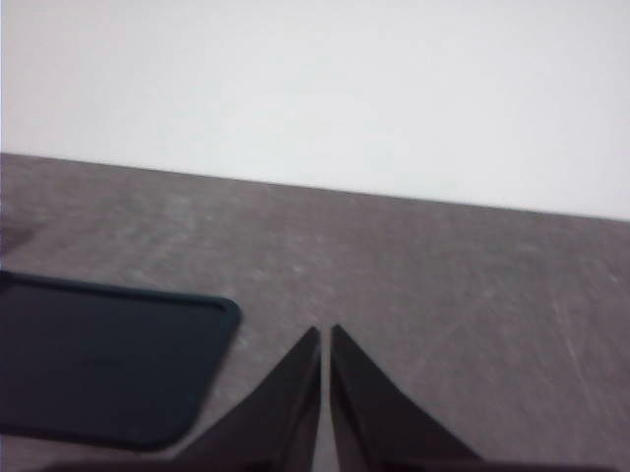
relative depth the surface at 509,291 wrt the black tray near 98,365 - 15.7 centimeters
